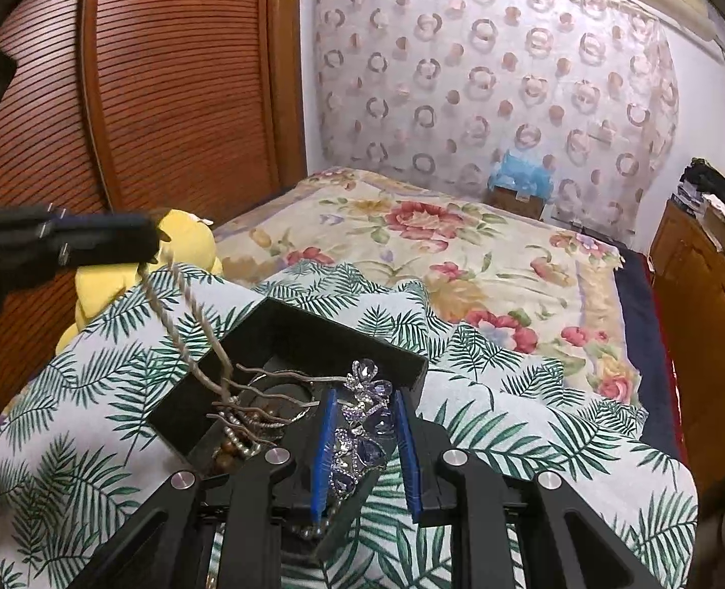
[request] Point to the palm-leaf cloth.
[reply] column 545, row 435
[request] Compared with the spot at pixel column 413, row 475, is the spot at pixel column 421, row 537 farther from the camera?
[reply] yep
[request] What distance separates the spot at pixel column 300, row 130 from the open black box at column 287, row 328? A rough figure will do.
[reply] 2113 millimetres
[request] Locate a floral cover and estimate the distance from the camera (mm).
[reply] column 444, row 242, 946 millimetres
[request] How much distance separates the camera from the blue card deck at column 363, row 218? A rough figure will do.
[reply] blue card deck not visible
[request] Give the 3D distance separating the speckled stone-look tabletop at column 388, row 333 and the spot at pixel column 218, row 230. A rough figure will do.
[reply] no speckled stone-look tabletop in view
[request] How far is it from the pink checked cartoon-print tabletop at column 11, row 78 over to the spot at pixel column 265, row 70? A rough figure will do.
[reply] pink checked cartoon-print tabletop not visible
